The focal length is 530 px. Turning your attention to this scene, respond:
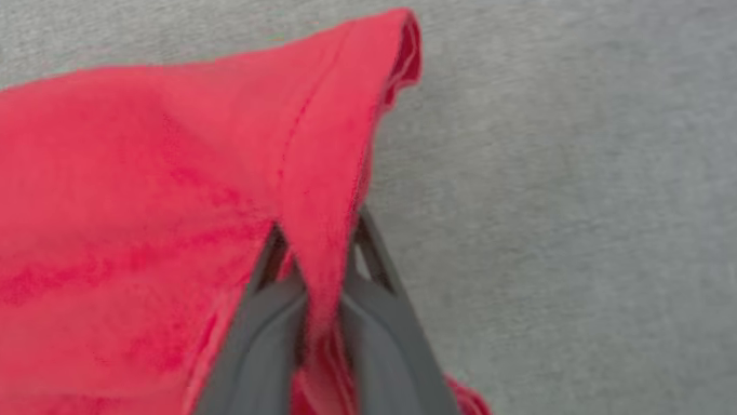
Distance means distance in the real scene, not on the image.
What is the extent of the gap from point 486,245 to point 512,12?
79 mm

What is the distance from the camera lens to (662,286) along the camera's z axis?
0.571 feet

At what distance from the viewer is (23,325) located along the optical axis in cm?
17.6

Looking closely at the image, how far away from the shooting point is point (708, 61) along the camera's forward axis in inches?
6.99

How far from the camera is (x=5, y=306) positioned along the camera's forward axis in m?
0.178

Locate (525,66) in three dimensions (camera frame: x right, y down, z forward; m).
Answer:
(0.052, -0.047, 0.179)

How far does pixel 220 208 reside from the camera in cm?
16.7

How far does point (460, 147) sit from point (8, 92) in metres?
0.167

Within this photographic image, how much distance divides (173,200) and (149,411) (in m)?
0.077

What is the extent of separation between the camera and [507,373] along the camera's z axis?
0.176m

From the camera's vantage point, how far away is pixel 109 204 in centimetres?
17.0

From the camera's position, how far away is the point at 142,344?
0.571 feet

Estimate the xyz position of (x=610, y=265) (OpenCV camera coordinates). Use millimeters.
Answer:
(76, 18, 176)

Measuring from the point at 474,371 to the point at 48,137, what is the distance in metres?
0.166

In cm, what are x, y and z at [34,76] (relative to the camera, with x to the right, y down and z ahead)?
(-12.8, -5.0, 18.8)

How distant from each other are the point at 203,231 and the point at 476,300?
0.092 m

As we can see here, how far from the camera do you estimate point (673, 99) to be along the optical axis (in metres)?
0.177

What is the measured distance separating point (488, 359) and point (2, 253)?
0.170m
